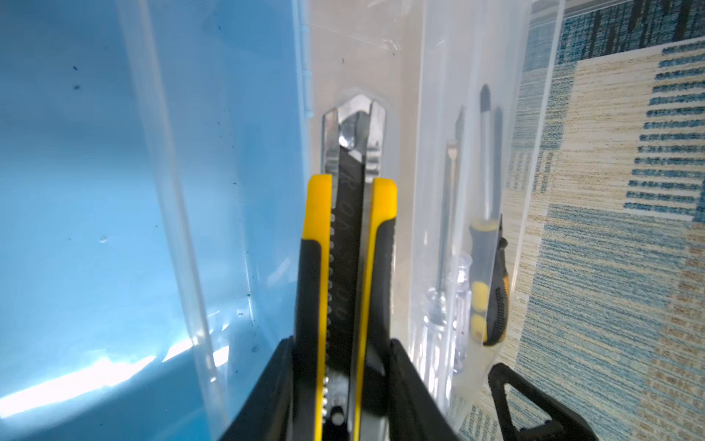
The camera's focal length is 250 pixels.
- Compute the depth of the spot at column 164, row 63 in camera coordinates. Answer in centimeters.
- 12.7 centimeters
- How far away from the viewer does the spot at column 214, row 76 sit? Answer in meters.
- 0.143 meters
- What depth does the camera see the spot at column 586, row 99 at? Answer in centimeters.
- 38.6 centimeters
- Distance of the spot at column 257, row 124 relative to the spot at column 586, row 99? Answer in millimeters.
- 509 millimeters
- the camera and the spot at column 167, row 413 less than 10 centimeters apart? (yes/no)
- no
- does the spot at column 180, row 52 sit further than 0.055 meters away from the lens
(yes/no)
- yes
